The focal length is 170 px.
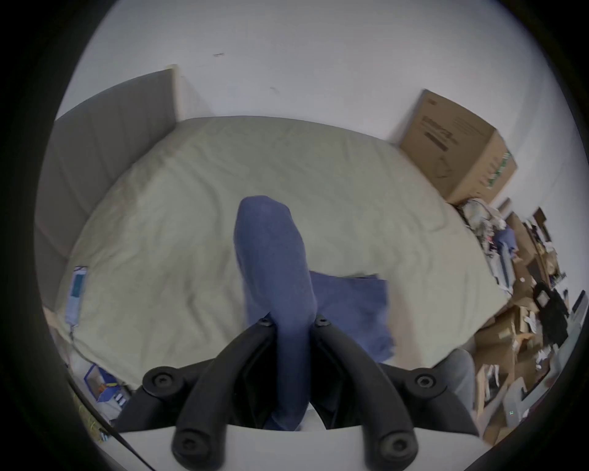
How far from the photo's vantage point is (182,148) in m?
0.53

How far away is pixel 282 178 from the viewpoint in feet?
1.60

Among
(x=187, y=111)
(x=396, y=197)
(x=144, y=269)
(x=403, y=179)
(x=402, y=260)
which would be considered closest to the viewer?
(x=144, y=269)

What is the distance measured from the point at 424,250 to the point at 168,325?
63.4 cm

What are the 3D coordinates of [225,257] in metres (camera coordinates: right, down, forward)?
(-0.131, 0.041, 0.312)

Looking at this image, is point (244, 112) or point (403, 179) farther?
point (244, 112)

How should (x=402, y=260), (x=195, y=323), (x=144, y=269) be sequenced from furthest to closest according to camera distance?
(x=402, y=260) > (x=144, y=269) > (x=195, y=323)

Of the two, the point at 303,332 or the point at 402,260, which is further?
the point at 402,260

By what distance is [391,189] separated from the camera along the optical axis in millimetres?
574

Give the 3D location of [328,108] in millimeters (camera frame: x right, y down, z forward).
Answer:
(205, -773, 856)

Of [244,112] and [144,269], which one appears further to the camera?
[244,112]

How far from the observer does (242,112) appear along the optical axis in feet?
2.77

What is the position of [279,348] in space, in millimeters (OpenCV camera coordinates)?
(-8, 62, 83)

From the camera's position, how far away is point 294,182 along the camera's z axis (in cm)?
48.3

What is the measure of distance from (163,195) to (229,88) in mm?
805

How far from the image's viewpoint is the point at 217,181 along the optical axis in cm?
43.5

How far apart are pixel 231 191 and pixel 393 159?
2.779ft

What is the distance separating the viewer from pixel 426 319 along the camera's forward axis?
0.966ft

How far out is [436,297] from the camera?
1.087ft

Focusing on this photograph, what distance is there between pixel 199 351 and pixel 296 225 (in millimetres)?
314

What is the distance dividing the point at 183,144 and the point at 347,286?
2.518ft

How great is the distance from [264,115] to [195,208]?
83.8 centimetres

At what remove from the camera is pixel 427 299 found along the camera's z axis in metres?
0.33
